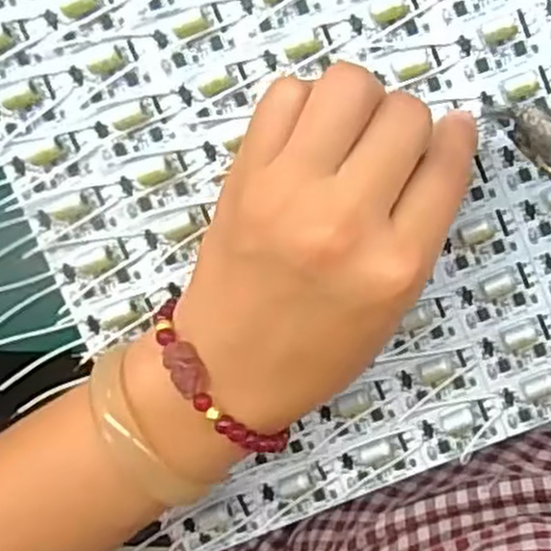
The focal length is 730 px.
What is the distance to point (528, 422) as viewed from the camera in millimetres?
287

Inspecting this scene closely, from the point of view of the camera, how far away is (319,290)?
0.21 m

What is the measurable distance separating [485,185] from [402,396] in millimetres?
91

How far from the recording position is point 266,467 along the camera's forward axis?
0.31 meters

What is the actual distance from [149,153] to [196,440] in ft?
0.36

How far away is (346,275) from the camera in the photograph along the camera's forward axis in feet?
0.68

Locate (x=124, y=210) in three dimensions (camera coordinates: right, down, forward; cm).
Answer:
(-5.5, -2.6, 30.0)

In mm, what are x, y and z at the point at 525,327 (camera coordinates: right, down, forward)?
(97, 20, 273)

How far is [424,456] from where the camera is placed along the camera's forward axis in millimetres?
299

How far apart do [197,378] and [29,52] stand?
0.14m

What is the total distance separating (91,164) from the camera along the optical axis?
0.30m

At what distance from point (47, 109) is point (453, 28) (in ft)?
0.52

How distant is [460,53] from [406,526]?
0.705ft

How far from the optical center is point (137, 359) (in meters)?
0.26

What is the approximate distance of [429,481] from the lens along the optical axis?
349mm

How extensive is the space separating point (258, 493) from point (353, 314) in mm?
130

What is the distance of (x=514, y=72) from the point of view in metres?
0.26

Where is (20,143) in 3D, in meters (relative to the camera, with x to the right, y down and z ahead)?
(-0.094, -0.052, 0.302)
